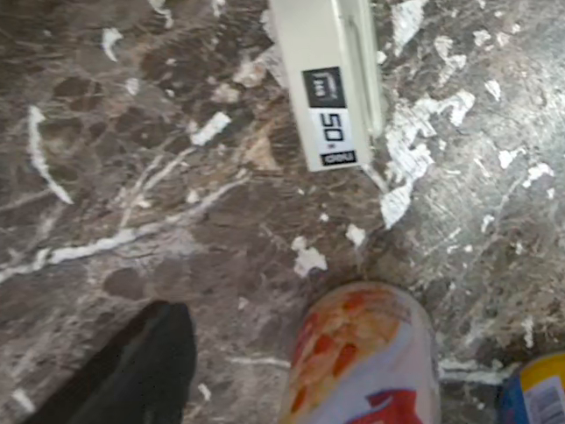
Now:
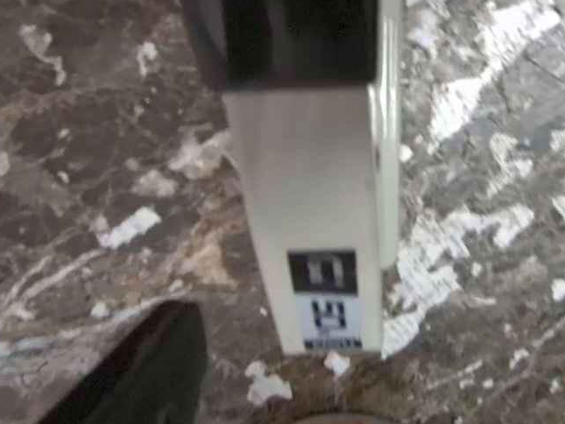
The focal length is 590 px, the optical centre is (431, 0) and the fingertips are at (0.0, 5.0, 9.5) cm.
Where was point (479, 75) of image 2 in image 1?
out of view
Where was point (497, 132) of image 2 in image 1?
[438, 36]
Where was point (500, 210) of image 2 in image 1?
[451, 95]
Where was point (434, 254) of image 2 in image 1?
[411, 134]
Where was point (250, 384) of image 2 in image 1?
[296, 257]
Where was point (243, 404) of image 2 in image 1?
[293, 276]
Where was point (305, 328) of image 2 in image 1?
[319, 142]
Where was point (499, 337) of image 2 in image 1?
[469, 204]
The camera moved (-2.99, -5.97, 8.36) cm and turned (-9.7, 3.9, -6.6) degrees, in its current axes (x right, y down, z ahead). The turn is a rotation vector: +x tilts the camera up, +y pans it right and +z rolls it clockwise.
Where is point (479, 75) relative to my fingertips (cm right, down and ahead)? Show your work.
In image 1: out of view, so can't triangulate
Estimated depth: about 14.5 cm
Right of the camera = (x - centre x) * depth / focal length = (479 - 431) * 14.5 / 590 = 1.2 cm
Down from the camera = (y - centre y) * depth / focal length = (75 - 0) * 14.5 / 590 = 1.8 cm
From the fingertips = (right, down, depth) - fingertips = (1.2, 1.8, 14.5) - (0.0, 5.0, 9.5) = (1.2, -3.2, 5.0) cm
Is that point where the fingertips would close? no
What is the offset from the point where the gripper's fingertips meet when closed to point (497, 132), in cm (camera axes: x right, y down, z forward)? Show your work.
In image 1: (438, 36)
Lens distortion: small
Corrected for the turn = (438, 36) rotated by (9.7, -3.9, 6.6) degrees = (399, -66)
Parallax in y = -66 - 132 = -198 px
Pixels from centre = -66 - 0 = -66 px
Depth = (focal length * move down - pixels from centre * move ahead) / parallax = (590 * (-5.97) - (-66) * 8.36) / (-198) = (-3522.3 - (-551.76)) / (-198) = -2970.54 / (-198) = 15.0 cm
Right of the camera: about 1.7 cm
Down from the camera: about 3.1 cm
From the fingertips = (right, down, depth) - fingertips = (1.7, 3.1, 15.0) - (0.0, 5.0, 9.5) = (1.7, -1.9, 5.5) cm
Is that point where the fingertips would close? no
